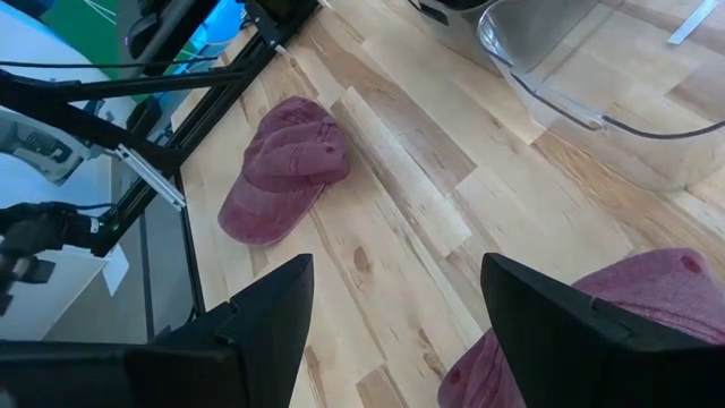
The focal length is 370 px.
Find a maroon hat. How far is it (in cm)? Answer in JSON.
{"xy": [296, 162], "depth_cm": 41.6}
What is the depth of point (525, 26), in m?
0.30
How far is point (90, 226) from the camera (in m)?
0.74
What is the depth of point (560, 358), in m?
0.07
